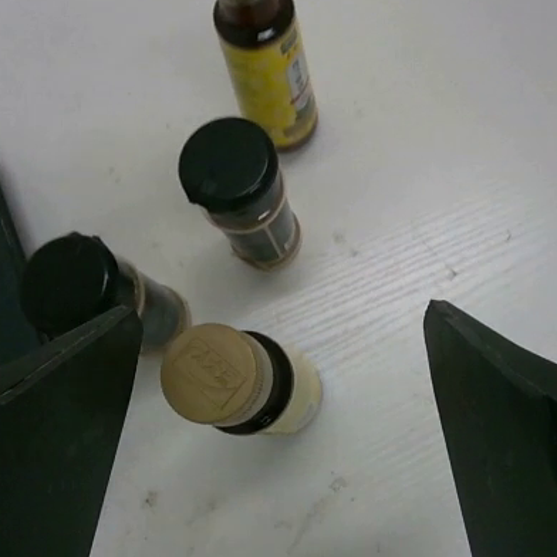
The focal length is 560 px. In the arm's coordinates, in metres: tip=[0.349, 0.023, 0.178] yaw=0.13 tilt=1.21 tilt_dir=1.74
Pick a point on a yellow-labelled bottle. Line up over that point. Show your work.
Yellow-labelled bottle: at (257, 34)
Going straight down, the gripper lands at: (329, 378)
Error right in the picture ≈ -0.016 m
Error up in the picture ≈ 0.132 m
Picture right, in the arm's axes = (cos(yaw), sin(yaw)) = (cos(0.13), sin(0.13)) = (0.992, 0.130)
Picture up, in the arm's axes = (-sin(yaw), cos(yaw)) = (-0.130, 0.992)
Move = error right × picture right + error up × picture up = -0.016 × (0.992, 0.130) + 0.132 × (-0.130, 0.992) = (-0.033, 0.129) m
Goal = tip + move = (0.349, 0.023) + (-0.033, 0.129) = (0.316, 0.152) m
Distance to move = √((-0.033)² + 0.129²) = 0.133 m
Lined up already (within 0.02 m)? 0.133 ≥ 0.02, so no
